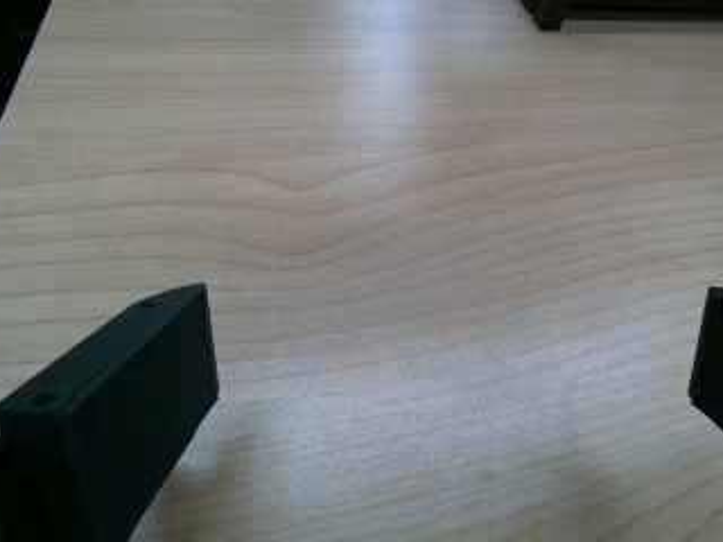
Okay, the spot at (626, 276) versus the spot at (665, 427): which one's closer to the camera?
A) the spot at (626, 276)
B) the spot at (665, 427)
B) the spot at (665, 427)

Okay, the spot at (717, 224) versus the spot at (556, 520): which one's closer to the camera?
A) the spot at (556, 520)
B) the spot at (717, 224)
A) the spot at (556, 520)

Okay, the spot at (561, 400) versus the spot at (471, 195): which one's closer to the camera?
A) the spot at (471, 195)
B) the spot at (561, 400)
B) the spot at (561, 400)

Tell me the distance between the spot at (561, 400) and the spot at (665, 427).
2.5 centimetres.

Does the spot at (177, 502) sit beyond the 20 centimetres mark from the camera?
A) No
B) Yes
A) No

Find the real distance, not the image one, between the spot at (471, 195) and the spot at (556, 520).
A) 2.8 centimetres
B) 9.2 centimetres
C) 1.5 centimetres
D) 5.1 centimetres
B) 9.2 centimetres

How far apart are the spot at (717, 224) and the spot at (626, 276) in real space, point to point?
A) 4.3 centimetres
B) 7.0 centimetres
A) 4.3 centimetres

